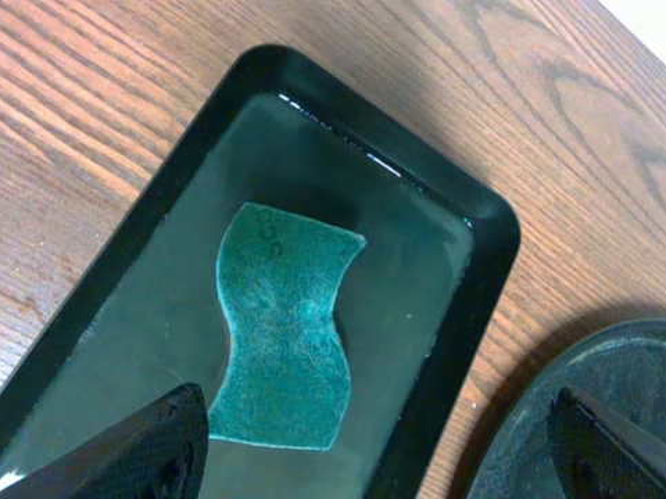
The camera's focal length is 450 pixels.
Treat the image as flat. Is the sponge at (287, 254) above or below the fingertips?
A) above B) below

A

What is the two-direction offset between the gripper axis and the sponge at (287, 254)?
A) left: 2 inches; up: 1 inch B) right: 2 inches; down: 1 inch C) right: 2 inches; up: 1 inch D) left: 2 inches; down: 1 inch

D

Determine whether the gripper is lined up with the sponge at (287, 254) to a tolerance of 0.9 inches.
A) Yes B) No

B

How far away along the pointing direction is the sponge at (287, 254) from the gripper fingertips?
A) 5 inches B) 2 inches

A

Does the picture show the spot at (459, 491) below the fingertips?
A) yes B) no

A

